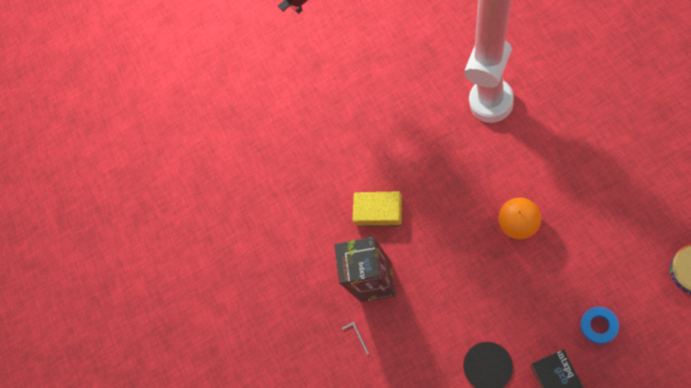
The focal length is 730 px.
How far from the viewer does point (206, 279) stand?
4.820 feet

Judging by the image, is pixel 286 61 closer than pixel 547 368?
No

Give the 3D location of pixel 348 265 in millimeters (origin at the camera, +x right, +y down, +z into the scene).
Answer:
(6, 120, 1223)

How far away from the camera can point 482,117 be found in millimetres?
1422

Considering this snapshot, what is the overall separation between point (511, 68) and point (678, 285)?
519mm

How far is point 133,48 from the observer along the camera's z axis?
1.69 metres

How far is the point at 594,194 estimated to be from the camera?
1.35 m

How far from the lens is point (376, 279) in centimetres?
122.3

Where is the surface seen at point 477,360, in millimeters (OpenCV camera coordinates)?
(234, 296, 1298)

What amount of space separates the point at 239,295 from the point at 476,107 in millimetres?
591

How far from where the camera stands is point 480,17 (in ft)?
3.67

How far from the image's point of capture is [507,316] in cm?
131.4

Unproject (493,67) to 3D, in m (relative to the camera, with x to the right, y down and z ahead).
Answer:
(0.254, -0.217, 1.255)

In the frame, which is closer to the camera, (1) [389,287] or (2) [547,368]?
(2) [547,368]

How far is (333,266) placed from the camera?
141.7cm

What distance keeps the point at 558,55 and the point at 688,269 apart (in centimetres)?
48.4

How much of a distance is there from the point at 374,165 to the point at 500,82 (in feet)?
0.98

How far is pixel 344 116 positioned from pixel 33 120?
0.74 meters

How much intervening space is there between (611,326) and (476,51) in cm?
52.2

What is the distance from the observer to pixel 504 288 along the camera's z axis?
133.1 centimetres

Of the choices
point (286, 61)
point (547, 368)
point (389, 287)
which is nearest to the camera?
point (547, 368)

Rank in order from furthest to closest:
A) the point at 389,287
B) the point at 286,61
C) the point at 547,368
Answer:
the point at 286,61 → the point at 389,287 → the point at 547,368
